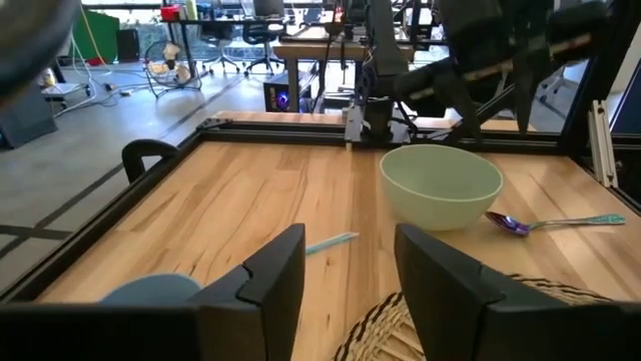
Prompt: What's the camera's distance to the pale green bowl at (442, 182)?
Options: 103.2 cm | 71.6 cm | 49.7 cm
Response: 49.7 cm

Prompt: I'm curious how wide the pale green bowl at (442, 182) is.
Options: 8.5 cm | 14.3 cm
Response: 14.3 cm

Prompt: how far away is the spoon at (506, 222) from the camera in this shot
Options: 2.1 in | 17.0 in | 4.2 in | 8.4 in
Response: 17.0 in

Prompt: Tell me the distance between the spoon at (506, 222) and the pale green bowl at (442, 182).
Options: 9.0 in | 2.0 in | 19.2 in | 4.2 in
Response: 4.2 in

